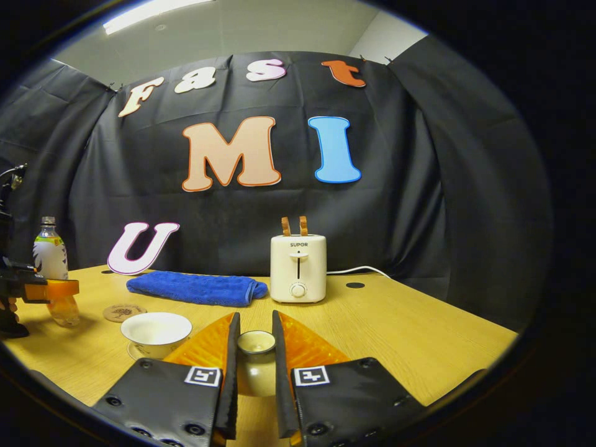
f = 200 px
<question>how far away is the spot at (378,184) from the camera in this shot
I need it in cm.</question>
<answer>approximately 72 cm</answer>
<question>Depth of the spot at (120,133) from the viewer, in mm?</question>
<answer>approximately 691 mm</answer>
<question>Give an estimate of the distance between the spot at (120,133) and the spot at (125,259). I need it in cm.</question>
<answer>approximately 85 cm</answer>
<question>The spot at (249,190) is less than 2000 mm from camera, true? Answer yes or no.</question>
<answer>yes</answer>
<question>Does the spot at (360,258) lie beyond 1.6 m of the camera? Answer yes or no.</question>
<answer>no</answer>
